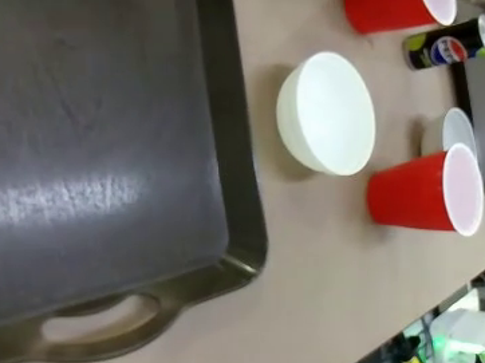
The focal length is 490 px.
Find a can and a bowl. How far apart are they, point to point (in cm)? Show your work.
Can: pixel (468, 40), depth ≈ 55.6 cm
Bowl: pixel (326, 111), depth ≈ 43.6 cm
Offset across the image ≈ 21.0 cm
Depth offset = 55.6 − 43.6 = 12.0 cm
Total distance = √(offset across the image² + depth offset²) = √(21.0² + 12.0²) = 24.2 cm
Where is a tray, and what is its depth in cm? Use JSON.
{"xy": [75, 174], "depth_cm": 29.2}
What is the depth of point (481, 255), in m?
0.781
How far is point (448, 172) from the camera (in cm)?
46.1
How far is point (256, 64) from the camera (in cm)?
42.9
